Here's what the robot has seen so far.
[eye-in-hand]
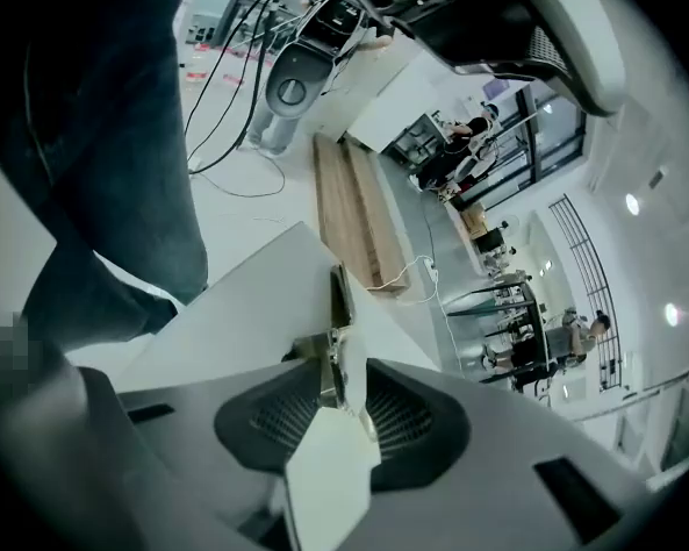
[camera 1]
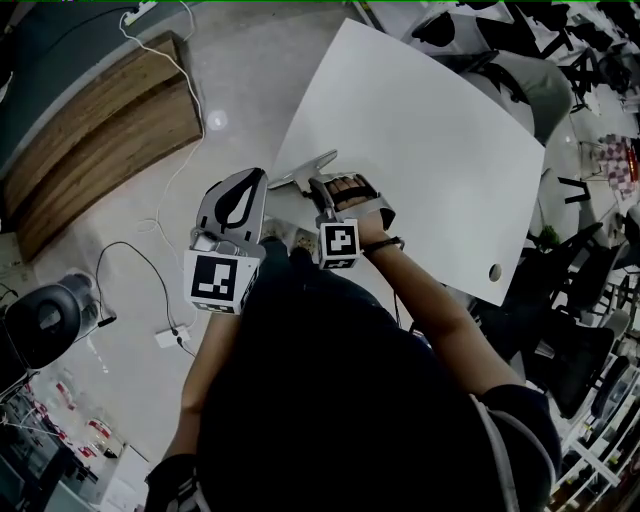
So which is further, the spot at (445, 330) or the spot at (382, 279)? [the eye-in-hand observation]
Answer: the spot at (445, 330)
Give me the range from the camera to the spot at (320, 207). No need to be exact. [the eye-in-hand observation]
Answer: approximately 1.3m
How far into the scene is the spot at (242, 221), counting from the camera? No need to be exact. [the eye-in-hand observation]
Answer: approximately 0.9m
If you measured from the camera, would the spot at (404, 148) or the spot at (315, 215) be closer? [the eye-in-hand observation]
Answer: the spot at (315, 215)
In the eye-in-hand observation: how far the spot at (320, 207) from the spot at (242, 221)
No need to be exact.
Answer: approximately 0.6m
